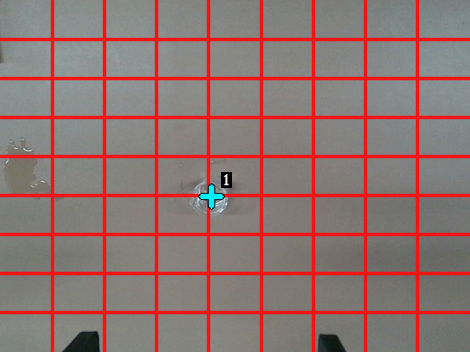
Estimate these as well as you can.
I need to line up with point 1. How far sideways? Just about 2.3cm left.
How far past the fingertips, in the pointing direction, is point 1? Estimated 40.3cm.
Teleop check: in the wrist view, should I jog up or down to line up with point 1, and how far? Jog 2.8cm up.
